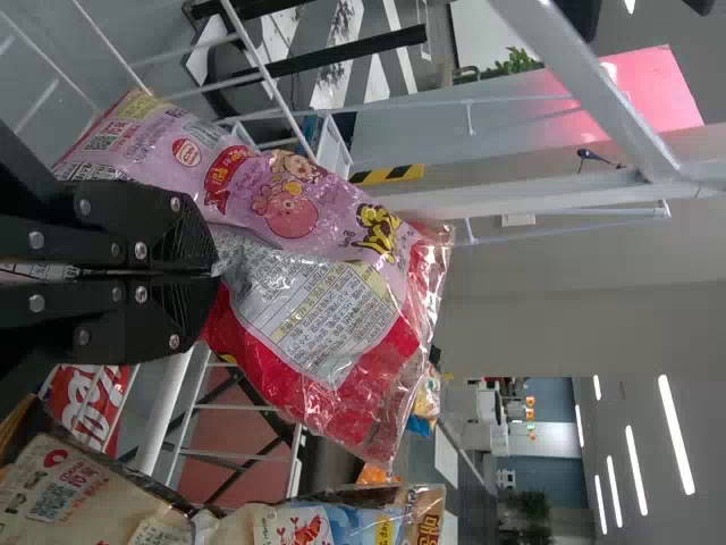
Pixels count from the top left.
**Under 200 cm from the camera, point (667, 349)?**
yes

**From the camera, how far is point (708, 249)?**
I'd estimate 134 cm.

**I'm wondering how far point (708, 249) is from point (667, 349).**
Somewhere around 46 cm.

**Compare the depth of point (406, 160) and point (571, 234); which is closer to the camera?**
The closer one is point (571, 234).

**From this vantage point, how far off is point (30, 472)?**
Depth: 17 cm.

